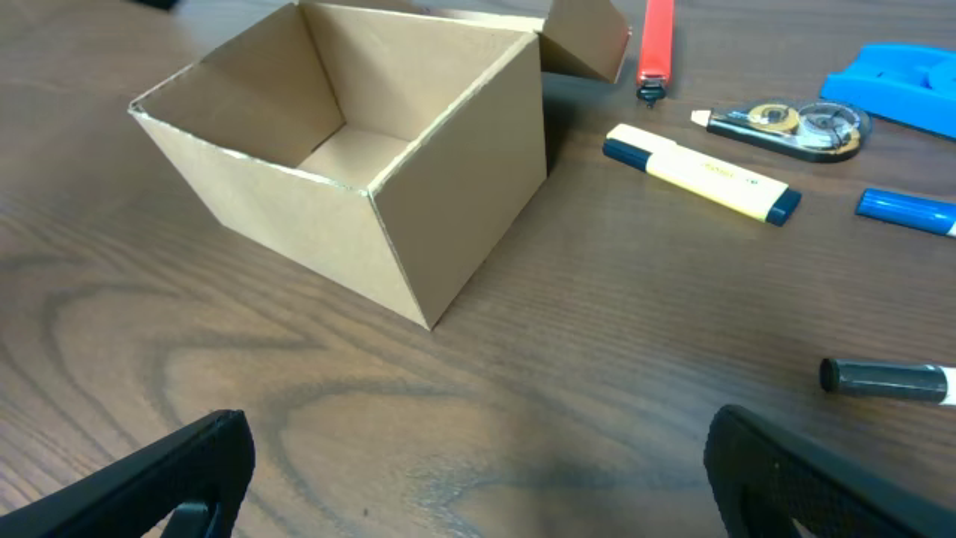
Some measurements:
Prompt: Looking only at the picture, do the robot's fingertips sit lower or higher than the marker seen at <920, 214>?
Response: The robot's fingertips are lower in the picture.

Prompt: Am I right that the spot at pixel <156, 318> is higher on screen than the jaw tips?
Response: Yes.

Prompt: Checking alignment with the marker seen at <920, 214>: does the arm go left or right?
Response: right

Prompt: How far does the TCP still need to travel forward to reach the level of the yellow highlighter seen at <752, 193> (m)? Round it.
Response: Close to 0.19 m.

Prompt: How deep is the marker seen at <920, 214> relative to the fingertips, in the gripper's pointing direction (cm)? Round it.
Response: 16 cm in the pointing direction.

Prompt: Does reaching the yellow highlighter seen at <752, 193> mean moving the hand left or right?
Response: right

